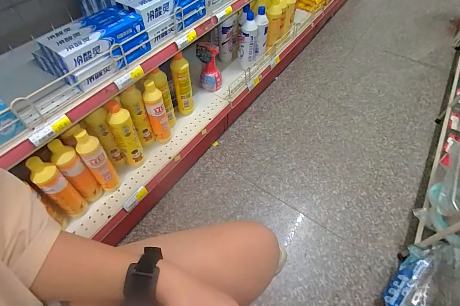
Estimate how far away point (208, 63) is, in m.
0.97
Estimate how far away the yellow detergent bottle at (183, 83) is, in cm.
88.4
